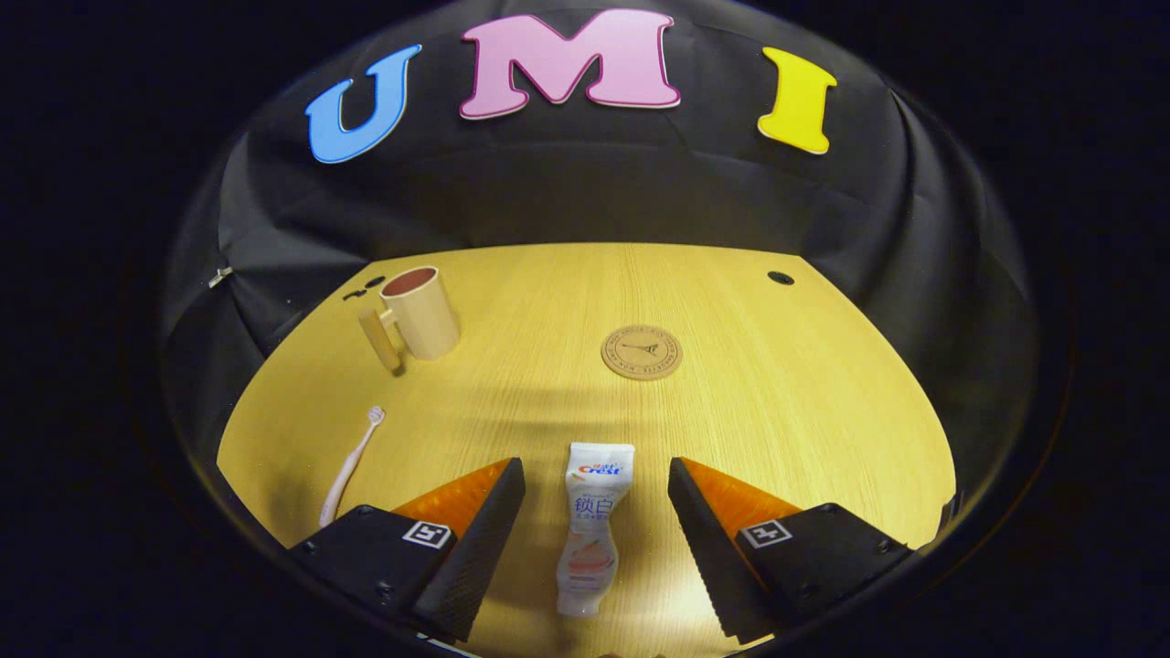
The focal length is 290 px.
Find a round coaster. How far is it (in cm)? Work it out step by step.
Pixel: (642, 353)
Edge pixels: (600, 352), (681, 352)
Span in the image = 681 - 600 = 81 px
Real span ≈ 9.3 cm
Depth = focal length * real span / span in the image = 290 * 9.3 / 81 = 33.3 cm
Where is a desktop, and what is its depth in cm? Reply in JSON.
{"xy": [777, 411], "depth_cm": 24.4}
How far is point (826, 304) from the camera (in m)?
0.38
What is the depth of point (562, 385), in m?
0.30
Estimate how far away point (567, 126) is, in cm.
35.9
